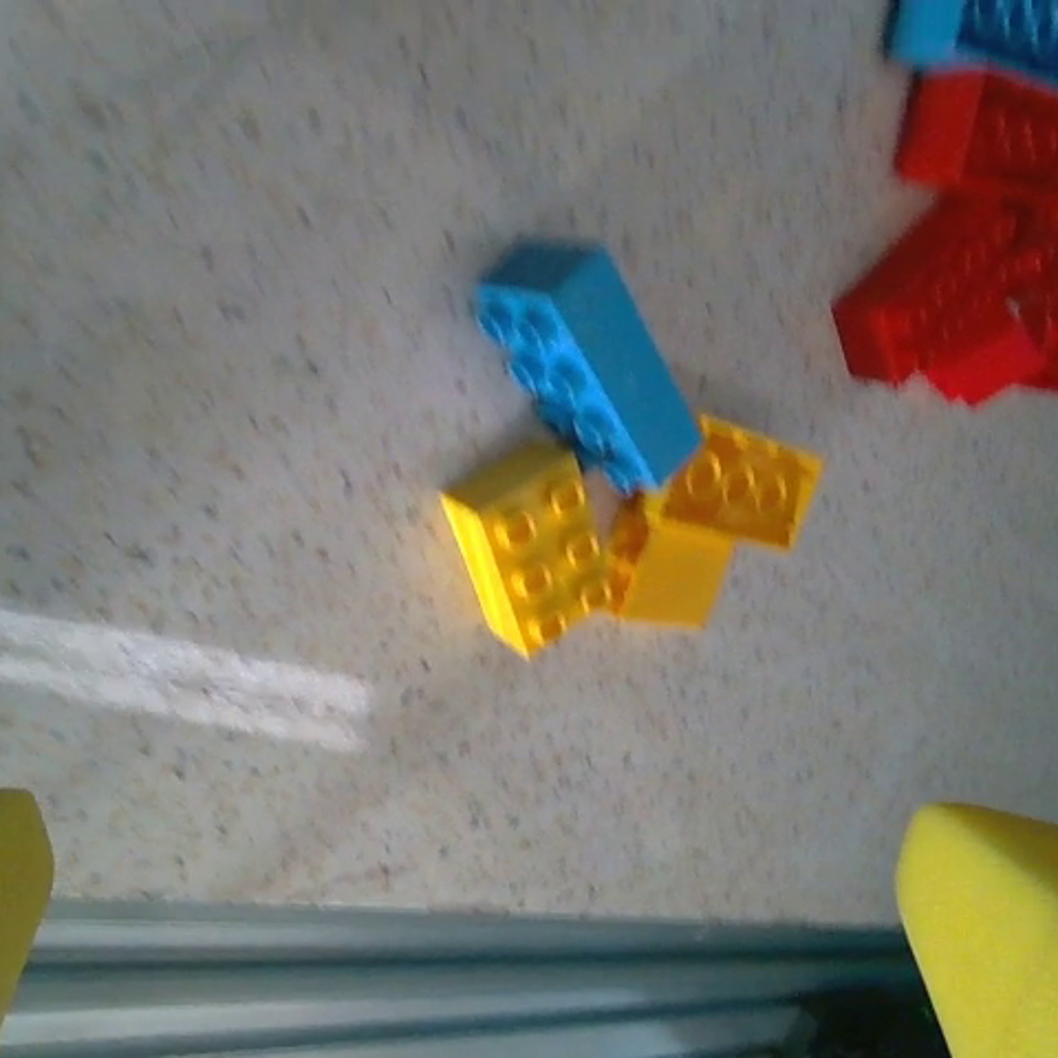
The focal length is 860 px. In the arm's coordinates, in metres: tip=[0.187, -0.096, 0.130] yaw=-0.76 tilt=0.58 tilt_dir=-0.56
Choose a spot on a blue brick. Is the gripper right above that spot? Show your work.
Blue brick: at (554, 303)
Where the gripper would land: (175, 516)
Gap right in the image ≈ 0.078 m
Gap up in the image ≈ 0.044 m
Image right, in the arm's axes = (cos(yaw), sin(yaw)) = (cos(-0.76), sin(-0.76)) = (0.725, -0.689)
Image up, in the arm's axes = (-sin(yaw), cos(yaw)) = (0.689, 0.725)
Move = gap right · image right + gap up · image up = 0.078 · (0.725, -0.689) + 0.044 · (0.689, 0.725) = (0.087, -0.022) m
Target = tip + move = (0.187, -0.096) + (0.087, -0.022) = (0.274, -0.118) m
Length of the move = √(0.087² + (-0.022)²) = 0.090 m
Lined up (within 0.02 m)? 0.090 ≥ 0.02, so no
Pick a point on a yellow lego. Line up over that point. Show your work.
Yellow lego: at (519, 516)
Where the gripper would land: (175, 516)
Gap right in the image ≈ 0.077 m
Gap up in the image ≈ -0.008 m
Image right, in the arm's axes = (cos(yaw), sin(yaw)) = (cos(-0.76), sin(-0.76)) = (0.725, -0.689)
Image up, in the arm's axes = (-sin(yaw), cos(yaw)) = (0.689, 0.725)
Move = gap right · image right + gap up · image up = 0.077 · (0.725, -0.689) + (-0.008) · (0.689, 0.725) = (0.050, -0.059) m
Target = tip + move = (0.187, -0.096) + (0.050, -0.059) = (0.237, -0.155) m
Length of the move = √(0.050² + (-0.059)²) = 0.077 m
Lined up before the move (within 0.02 m)? 0.077 ≥ 0.02, so no
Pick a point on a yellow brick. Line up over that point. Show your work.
Yellow brick: at (666, 563)
Where the gripper would land: (175, 516)
Gap right in the image ≈ 0.136 m
Gap up in the image ≈ -0.037 m
Image right, in the arm's axes = (cos(yaw), sin(yaw)) = (cos(-0.76), sin(-0.76)) = (0.725, -0.689)
Image up, in the arm's axes = (-sin(yaw), cos(yaw)) = (0.689, 0.725)
Move = gap right · image right + gap up · image up = 0.136 · (0.725, -0.689) + (-0.037) · (0.689, 0.725) = (0.073, -0.121) m
Target = tip + move = (0.187, -0.096) + (0.073, -0.121) = (0.260, -0.217) m
Length of the move = √(0.073² + (-0.121)²) = 0.141 m
Lined up before the move (within 0.02 m)? 0.141 ≥ 0.02, so no
